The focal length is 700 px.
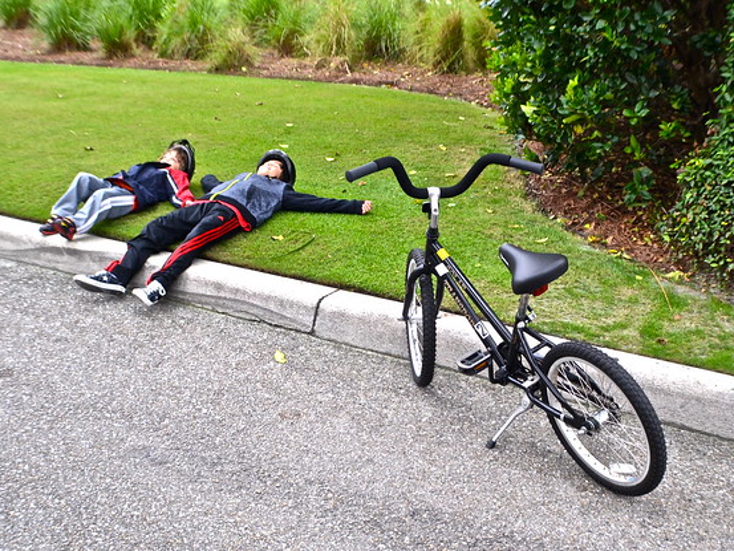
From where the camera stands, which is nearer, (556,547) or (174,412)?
(556,547)

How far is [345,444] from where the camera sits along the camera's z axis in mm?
3191

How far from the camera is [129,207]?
5.39m

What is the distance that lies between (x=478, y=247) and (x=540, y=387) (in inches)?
78.2

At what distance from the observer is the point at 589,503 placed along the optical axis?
9.34 ft

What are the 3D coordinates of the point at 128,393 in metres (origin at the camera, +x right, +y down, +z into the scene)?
(-1.20, 0.60, 3.54)

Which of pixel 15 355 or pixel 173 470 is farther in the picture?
pixel 15 355

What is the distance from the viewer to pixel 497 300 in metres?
4.21

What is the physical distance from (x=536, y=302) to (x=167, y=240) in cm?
253

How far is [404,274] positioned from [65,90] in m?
7.42

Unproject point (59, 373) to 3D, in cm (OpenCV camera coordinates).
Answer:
(-161, 51, 369)

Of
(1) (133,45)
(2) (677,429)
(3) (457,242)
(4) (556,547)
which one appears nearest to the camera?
(4) (556,547)

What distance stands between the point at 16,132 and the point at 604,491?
7.15 meters

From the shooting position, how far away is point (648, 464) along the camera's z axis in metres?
2.72

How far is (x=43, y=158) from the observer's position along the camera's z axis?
6.73 meters

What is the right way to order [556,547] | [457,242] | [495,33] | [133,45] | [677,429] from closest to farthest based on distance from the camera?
[556,547] → [677,429] → [457,242] → [495,33] → [133,45]

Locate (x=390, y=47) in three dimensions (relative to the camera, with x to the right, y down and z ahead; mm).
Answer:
(404, -3850, 11784)

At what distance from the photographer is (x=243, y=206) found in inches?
199

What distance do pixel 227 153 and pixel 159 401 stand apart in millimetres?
4014

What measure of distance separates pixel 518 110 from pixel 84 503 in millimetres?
4534

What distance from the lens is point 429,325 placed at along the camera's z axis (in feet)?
11.0

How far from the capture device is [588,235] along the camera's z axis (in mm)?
5194

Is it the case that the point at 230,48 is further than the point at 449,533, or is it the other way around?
the point at 230,48
